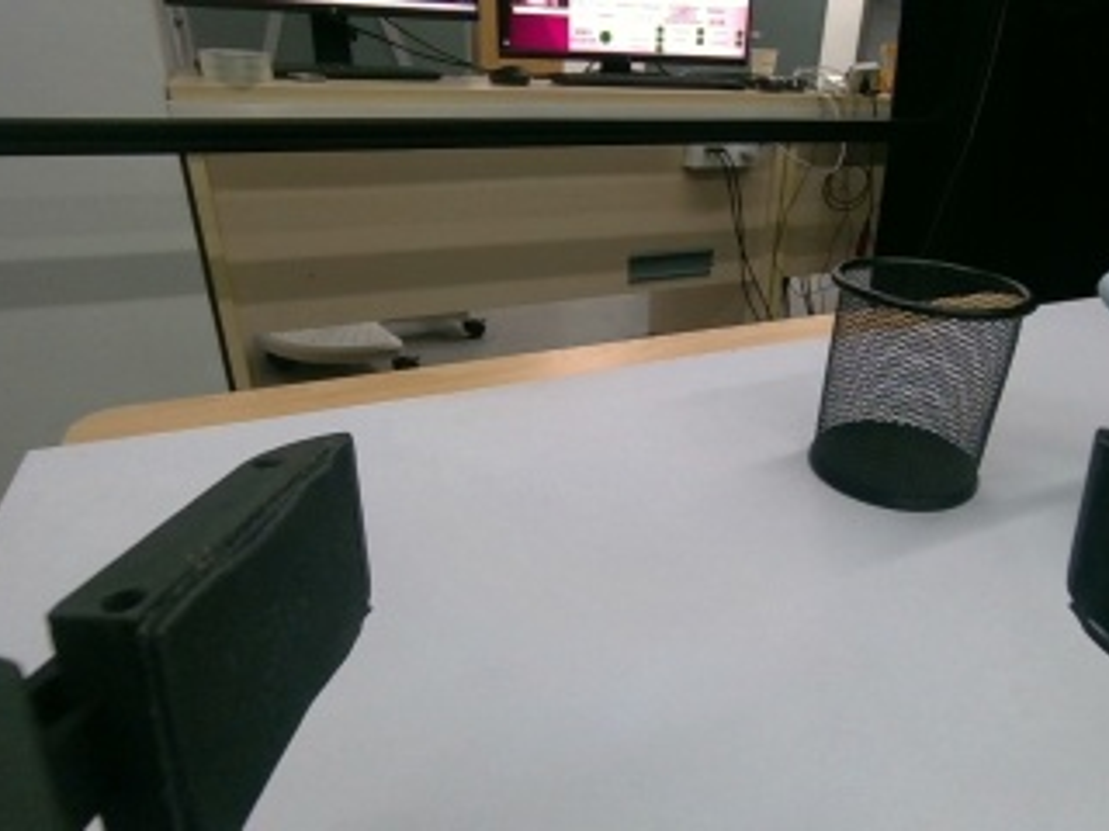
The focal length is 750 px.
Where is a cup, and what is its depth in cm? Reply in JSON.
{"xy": [927, 320], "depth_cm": 30.9}
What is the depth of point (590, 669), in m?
0.25
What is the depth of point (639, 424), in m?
0.42
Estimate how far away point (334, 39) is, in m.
1.63
